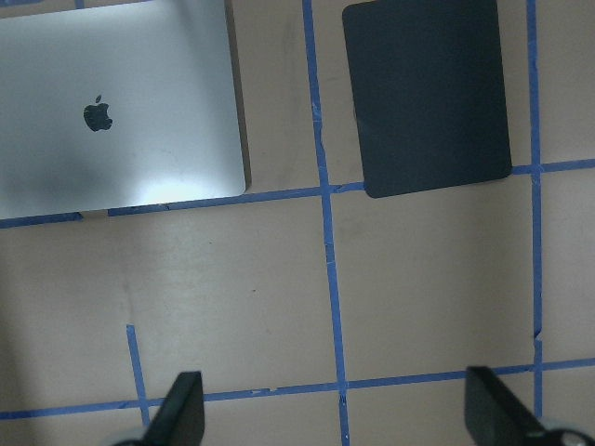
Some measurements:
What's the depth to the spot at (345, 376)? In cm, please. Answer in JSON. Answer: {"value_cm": 52.3}
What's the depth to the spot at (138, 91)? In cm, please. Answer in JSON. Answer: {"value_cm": 46.7}
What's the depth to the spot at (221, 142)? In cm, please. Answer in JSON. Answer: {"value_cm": 47.4}
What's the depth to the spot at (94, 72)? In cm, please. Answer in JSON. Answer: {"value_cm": 46.4}
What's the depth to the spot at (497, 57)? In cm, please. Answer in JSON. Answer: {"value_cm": 46.2}
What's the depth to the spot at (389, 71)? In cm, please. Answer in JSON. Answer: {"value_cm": 46.5}
